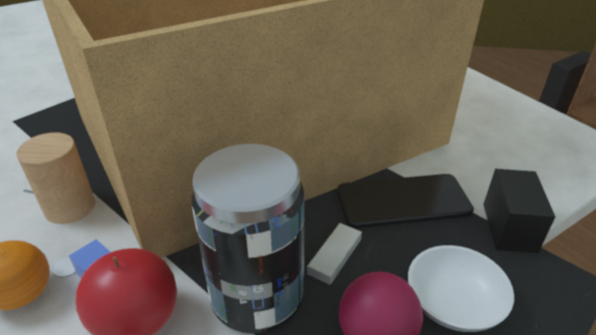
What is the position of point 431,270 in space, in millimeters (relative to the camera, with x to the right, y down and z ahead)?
(126, 98, 446)

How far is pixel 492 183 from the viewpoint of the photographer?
1.655 feet

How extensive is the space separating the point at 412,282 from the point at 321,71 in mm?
210

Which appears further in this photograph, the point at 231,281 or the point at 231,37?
the point at 231,37

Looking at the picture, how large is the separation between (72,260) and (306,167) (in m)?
0.240

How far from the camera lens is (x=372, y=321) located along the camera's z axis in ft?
1.147

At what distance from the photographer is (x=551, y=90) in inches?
77.11

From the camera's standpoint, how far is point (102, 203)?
0.536m

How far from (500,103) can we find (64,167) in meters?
0.587

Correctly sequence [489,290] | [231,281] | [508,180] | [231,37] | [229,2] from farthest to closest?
[229,2] → [508,180] → [489,290] → [231,37] → [231,281]

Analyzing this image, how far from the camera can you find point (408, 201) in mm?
524

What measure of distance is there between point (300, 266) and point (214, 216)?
9.6cm

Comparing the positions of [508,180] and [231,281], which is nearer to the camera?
[231,281]

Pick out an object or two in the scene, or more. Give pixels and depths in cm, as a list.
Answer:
- block [334, 253]: 45.9 cm
- cylinder [56, 177]: 47.5 cm
- coin [64, 268]: 46.1 cm
- ball [380, 314]: 34.9 cm

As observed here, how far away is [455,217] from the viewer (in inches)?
20.16

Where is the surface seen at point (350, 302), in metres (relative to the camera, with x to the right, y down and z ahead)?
(0.041, 0.104, 0.365)

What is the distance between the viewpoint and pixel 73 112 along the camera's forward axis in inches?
26.87

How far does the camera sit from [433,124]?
585 millimetres
